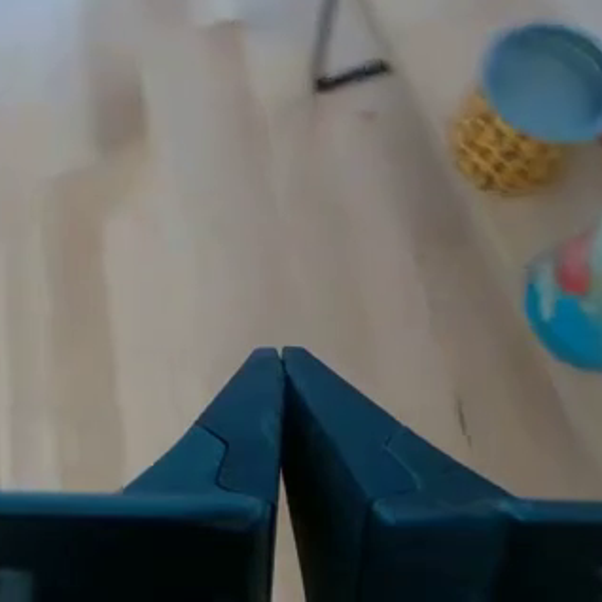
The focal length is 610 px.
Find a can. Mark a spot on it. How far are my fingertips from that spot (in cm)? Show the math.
Where the fingertips would meet: at (276, 374), depth ~ 11.0 cm
Can: at (544, 103), depth ~ 27.9 cm
Ahead = object depth - fingertip depth = 27.9 - 11.0 = 16.9 cm
Right of the fingertips ~ 13.9 cm
Down from the fingertips ~ -9.4 cm
Distance = sqrt(ahead**2 + right**2 + down**2) = sqrt(16.9**2 + 13.9**2 + (-9.4)**2) = 23.8 cm
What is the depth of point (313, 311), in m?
0.46
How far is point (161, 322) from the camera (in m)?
0.47
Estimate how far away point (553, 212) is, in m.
0.44
